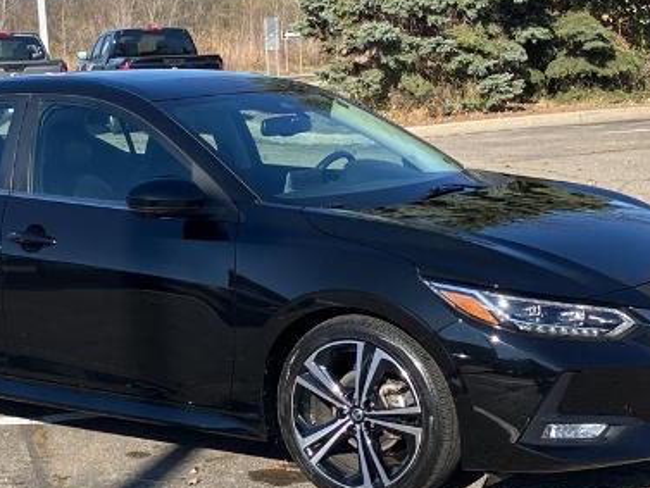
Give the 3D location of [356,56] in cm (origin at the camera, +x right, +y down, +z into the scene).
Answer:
(61, -372, 2568)

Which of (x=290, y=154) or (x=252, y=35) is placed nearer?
(x=290, y=154)

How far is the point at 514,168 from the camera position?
15907 mm

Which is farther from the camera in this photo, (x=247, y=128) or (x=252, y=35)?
(x=252, y=35)

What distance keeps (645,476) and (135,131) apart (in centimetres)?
245

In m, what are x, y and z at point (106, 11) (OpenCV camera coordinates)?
(-13.61, -14.48, 79.59)

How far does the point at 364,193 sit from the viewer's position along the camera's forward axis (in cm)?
519

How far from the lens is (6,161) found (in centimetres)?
554

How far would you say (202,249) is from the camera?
4904 millimetres

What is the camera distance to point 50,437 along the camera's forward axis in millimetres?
5754

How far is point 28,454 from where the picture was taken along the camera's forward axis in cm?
551

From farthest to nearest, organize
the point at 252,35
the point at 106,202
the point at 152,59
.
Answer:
1. the point at 252,35
2. the point at 152,59
3. the point at 106,202

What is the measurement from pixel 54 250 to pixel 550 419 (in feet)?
7.05

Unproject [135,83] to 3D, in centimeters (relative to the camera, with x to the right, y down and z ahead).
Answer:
(-83, -70, 557)

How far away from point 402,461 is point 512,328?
0.68m

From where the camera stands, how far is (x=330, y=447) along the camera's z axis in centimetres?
477

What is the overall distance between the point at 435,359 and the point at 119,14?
77.1 metres

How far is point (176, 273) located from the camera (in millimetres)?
4932

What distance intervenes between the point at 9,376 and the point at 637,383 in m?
2.66

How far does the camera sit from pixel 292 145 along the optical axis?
18.0 feet

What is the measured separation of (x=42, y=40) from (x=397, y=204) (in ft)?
78.3

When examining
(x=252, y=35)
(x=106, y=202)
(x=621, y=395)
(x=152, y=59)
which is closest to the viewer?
(x=621, y=395)
